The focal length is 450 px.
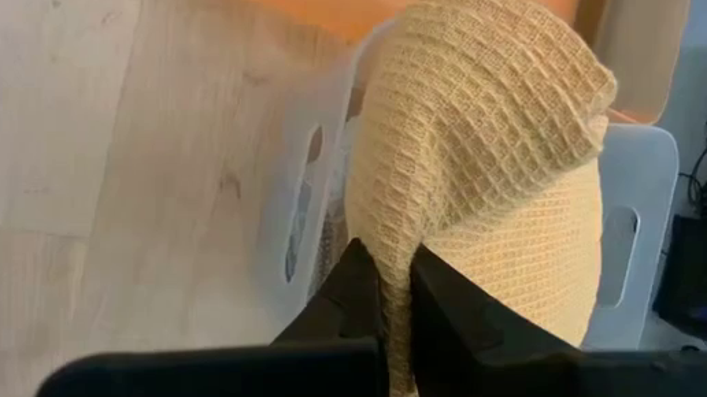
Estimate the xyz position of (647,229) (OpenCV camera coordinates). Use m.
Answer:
(0.138, 0.014, 0.209)

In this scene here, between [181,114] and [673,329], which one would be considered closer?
[181,114]

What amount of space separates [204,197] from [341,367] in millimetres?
178

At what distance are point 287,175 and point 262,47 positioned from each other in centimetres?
6.1

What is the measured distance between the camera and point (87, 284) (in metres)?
0.184

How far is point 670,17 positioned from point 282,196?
0.229 m

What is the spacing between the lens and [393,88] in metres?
0.088

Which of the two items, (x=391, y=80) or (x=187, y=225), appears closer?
(x=391, y=80)

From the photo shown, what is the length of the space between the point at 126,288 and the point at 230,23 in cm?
12.3

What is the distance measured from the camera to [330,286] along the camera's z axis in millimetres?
80

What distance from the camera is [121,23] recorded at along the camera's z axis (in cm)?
17.5

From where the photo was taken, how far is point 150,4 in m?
0.179

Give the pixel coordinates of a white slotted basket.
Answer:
(303, 195)

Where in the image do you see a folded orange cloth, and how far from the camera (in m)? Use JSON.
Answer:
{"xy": [488, 140], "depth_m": 0.086}

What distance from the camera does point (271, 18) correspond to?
202 mm

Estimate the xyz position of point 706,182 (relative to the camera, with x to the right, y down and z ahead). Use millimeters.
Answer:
(1519, -68, 1901)

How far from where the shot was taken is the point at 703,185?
189.5 centimetres

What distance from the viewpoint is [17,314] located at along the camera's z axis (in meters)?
0.174

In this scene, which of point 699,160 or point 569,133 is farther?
point 699,160
